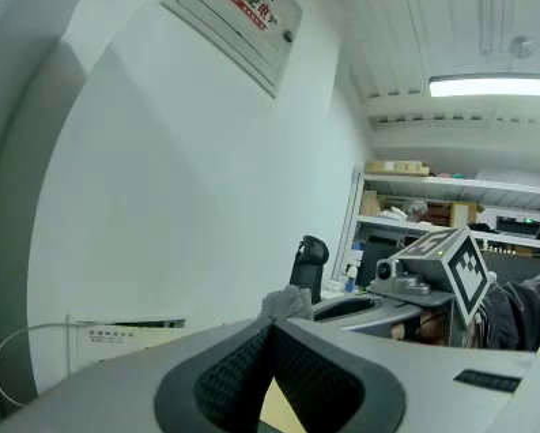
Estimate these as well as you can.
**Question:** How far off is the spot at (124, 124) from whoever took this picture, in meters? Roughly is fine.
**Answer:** 0.38 m.

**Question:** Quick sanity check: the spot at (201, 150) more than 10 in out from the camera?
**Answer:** Yes.

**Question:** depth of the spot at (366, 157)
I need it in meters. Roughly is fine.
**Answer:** 2.32 m.

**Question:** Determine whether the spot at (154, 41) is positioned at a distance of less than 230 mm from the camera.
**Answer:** No.

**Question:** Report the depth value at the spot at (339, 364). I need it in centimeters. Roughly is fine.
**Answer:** 6 cm.

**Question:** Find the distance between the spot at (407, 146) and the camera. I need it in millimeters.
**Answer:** 2215 mm.

